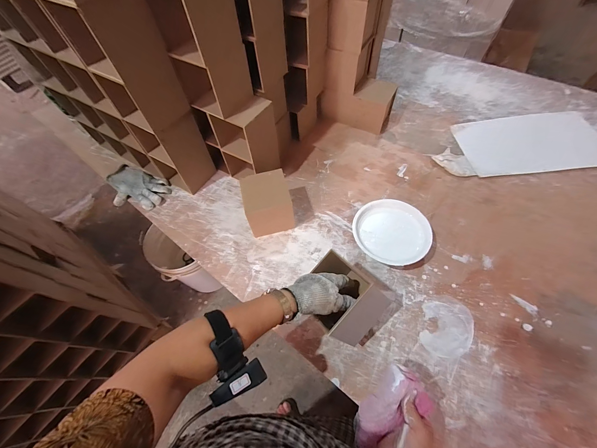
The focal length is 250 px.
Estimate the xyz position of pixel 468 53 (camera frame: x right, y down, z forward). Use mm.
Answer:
(1098, -1098, 1629)

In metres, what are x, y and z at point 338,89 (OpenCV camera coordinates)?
(0.123, -0.412, 0.775)

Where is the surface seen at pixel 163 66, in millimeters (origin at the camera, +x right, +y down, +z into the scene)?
(-268, -313, 501)

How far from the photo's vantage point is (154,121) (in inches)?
21.46

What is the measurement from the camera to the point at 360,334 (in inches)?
18.33

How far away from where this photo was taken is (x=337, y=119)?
857 millimetres

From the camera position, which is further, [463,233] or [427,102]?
[427,102]

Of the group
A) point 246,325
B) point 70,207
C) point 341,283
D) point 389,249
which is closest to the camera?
point 246,325

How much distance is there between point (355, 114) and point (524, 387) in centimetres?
77.4

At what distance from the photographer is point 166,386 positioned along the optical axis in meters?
0.268

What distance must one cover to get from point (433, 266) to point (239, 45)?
2.074ft

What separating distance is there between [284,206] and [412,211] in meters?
0.303

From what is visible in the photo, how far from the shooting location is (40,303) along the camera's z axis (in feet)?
2.224

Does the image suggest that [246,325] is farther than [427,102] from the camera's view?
No

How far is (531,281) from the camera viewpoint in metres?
0.552

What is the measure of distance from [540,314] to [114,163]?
1.198m

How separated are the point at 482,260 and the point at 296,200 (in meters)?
0.475

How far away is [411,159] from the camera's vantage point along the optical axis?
763 millimetres

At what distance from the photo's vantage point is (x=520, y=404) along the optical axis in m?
0.442

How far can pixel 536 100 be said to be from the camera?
2.803 ft

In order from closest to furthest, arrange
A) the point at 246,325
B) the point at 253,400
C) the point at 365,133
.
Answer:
1. the point at 246,325
2. the point at 365,133
3. the point at 253,400

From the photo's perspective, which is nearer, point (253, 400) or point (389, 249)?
point (389, 249)

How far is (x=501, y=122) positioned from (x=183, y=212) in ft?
3.336
